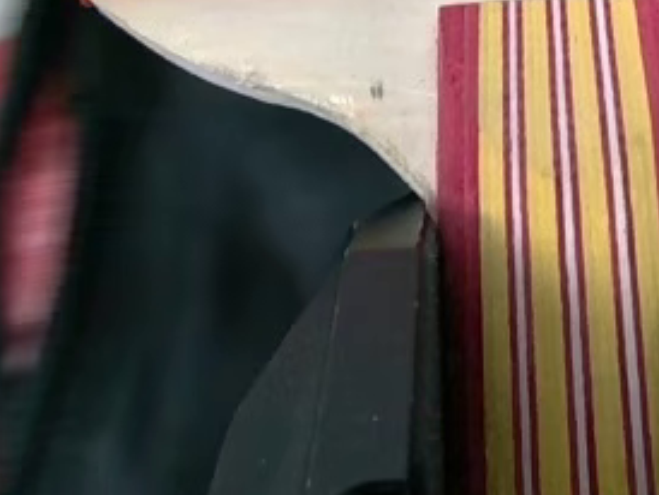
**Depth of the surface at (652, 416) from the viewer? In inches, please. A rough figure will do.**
Roughly 3 inches.

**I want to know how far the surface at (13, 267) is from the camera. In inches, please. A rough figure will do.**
Approximately 7 inches.

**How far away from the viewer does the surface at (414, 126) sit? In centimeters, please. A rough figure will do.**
That's 9 centimeters.

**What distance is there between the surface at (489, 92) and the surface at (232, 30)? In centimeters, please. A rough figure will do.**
About 3 centimeters, straight-line.

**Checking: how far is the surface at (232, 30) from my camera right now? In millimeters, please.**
104 millimeters, roughly.

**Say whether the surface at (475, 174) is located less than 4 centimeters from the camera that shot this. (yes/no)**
no

